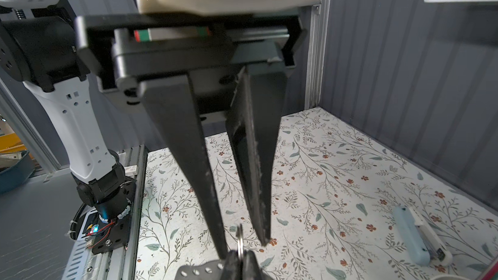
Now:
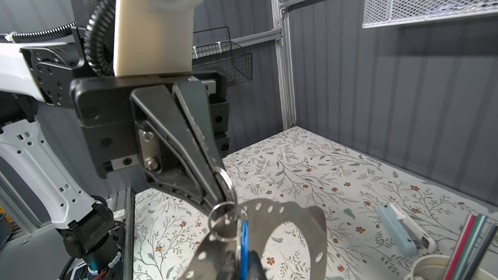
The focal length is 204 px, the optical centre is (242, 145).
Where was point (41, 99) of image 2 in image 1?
moved
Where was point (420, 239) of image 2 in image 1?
[436, 250]
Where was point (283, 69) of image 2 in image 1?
[315, 42]
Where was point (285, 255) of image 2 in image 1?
[288, 238]
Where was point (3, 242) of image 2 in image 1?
[27, 177]
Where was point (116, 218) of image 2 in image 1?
[127, 173]
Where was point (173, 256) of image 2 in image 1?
[178, 218]
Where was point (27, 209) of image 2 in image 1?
[47, 151]
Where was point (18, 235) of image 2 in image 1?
[40, 173]
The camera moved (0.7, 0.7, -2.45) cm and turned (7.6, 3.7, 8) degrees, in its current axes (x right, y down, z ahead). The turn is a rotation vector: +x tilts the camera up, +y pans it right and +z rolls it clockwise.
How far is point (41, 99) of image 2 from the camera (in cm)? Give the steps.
Match in image 1: it moved, so can't triangulate
Depth ~ 24.0 cm
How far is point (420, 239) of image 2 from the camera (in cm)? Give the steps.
Match in image 1: (436, 250)
Lens distortion: small, but non-square pixels can throw off triangulation
Depth ~ 37.0 cm
